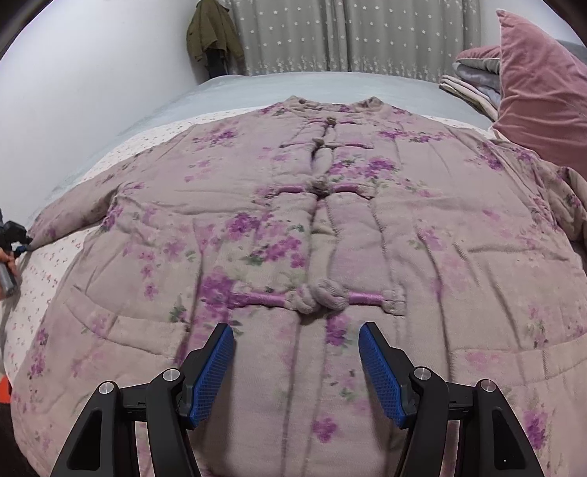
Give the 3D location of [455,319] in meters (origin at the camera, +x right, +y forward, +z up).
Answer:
(0.089, 0.105, -0.042)

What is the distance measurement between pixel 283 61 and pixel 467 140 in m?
2.22

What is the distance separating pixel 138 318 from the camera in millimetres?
131

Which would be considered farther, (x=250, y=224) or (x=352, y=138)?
(x=352, y=138)

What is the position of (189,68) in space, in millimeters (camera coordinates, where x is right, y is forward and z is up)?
(-961, 1695, 1616)

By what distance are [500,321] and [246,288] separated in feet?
0.51

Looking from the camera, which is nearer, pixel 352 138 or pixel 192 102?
pixel 352 138

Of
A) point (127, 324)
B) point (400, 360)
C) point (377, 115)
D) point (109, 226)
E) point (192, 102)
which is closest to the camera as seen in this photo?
point (400, 360)

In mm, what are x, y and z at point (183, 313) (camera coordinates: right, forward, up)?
(-67, 130, -44)

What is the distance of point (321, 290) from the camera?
125 millimetres

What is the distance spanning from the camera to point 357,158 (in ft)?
0.80

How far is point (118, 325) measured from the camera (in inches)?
5.02

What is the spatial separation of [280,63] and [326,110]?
6.714 ft

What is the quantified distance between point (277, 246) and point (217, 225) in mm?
53

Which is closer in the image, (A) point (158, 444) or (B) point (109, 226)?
(A) point (158, 444)

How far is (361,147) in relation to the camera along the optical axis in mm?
268

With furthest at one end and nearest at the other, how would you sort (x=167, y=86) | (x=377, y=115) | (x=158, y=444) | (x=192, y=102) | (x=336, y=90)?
(x=167, y=86)
(x=192, y=102)
(x=336, y=90)
(x=377, y=115)
(x=158, y=444)

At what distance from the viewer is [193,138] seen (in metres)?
0.34

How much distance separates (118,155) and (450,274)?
691 mm

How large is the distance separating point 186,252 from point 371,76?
47.49 inches

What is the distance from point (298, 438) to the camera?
0.264ft

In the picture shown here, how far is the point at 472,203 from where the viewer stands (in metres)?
0.17

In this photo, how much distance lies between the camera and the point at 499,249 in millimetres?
130
